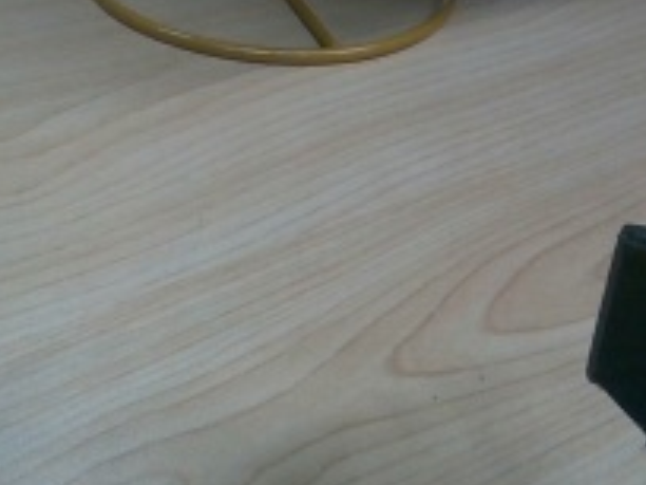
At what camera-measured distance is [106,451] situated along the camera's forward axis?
0.435ft

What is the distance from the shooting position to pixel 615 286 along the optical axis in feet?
0.313

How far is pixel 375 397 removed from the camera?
154 millimetres

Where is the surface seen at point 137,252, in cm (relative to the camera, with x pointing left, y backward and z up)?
(4.8, -17.1, -0.2)

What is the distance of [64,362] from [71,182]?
6.1 centimetres

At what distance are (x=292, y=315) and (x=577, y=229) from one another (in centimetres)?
9.0

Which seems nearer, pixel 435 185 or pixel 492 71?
pixel 435 185

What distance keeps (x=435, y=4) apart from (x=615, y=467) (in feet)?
0.671

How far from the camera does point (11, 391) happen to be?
0.450 feet

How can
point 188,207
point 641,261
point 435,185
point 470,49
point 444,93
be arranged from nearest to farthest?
point 641,261, point 188,207, point 435,185, point 444,93, point 470,49

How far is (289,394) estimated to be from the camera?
0.151 m

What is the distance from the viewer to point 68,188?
0.183 metres

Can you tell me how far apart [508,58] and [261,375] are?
0.578 feet

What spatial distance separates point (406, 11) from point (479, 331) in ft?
0.534

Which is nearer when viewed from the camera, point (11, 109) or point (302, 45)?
point (11, 109)

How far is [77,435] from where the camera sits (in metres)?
0.133

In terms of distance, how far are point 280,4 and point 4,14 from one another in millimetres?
108

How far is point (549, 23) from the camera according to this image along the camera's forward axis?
0.984ft

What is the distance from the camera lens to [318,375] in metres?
0.155

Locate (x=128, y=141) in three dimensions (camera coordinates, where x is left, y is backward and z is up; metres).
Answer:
(0.059, -0.202, 0.031)

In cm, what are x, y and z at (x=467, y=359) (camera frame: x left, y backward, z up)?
(-3.2, -16.7, -2.7)

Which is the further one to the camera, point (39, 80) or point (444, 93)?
point (444, 93)

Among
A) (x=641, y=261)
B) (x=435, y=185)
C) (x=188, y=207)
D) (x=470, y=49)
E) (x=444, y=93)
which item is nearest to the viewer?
(x=641, y=261)
